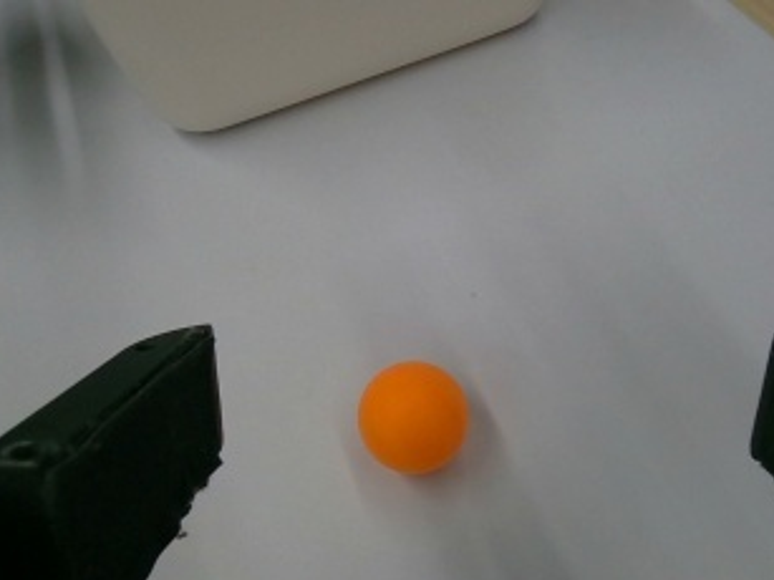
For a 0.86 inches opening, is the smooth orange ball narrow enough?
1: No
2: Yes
1
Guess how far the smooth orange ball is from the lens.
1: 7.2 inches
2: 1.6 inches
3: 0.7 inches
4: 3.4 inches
1
